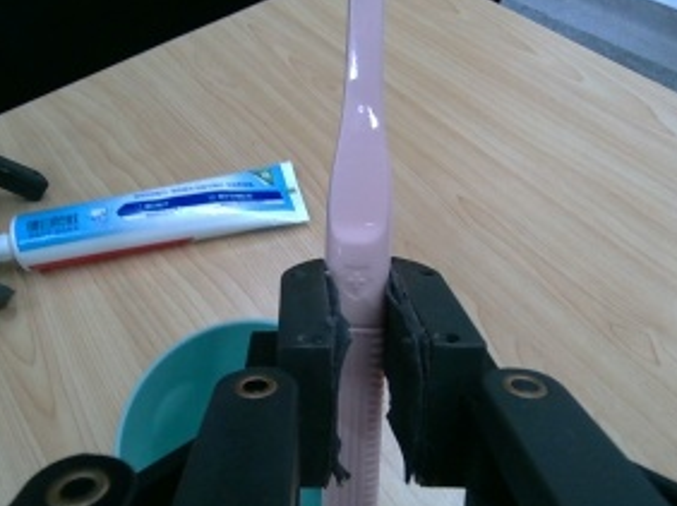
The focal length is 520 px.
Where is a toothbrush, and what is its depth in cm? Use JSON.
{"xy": [358, 181], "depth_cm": 9.2}
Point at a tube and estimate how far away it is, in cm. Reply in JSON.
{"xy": [250, 200], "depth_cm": 35.1}
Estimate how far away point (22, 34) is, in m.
0.719
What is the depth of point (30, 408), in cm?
29.4
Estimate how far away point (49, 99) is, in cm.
46.3
